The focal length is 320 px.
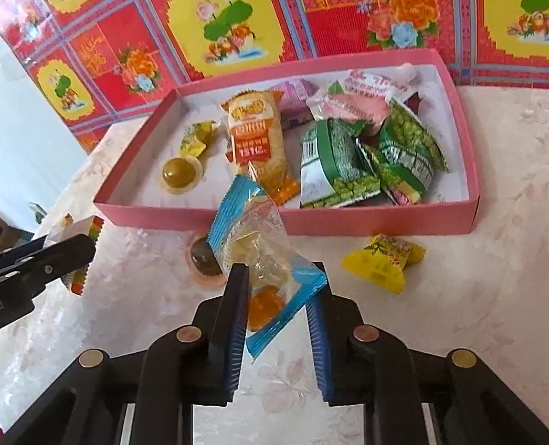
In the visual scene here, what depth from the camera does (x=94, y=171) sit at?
342 millimetres

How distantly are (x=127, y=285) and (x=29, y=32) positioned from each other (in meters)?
0.397

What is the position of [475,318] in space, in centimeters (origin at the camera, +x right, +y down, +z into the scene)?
(10.0, 5.1, 13.4)

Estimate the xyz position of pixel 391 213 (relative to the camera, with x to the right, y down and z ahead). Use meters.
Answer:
(0.060, -0.004, 0.157)

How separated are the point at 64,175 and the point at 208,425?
0.768m

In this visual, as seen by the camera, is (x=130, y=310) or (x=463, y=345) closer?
(x=463, y=345)

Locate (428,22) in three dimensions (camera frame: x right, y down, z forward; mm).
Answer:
(129, -163, 207)

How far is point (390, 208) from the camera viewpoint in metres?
0.153

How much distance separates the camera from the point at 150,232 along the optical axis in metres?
0.247

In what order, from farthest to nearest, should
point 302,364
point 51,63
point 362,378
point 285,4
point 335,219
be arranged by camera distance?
point 51,63 > point 285,4 > point 335,219 > point 302,364 > point 362,378

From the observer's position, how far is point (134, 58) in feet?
1.031

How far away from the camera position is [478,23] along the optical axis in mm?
188

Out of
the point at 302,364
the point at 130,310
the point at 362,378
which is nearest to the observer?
the point at 362,378

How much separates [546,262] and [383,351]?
0.448ft

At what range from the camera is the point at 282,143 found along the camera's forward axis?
0.723ft

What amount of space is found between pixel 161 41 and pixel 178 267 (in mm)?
240

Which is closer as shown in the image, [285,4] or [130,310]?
[130,310]

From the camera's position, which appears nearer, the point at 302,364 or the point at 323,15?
the point at 302,364

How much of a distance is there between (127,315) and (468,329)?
0.690 ft

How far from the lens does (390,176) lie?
172 millimetres

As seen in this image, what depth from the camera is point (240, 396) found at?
5.95 inches

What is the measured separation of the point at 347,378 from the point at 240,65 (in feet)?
1.001

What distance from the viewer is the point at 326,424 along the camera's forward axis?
13.0cm
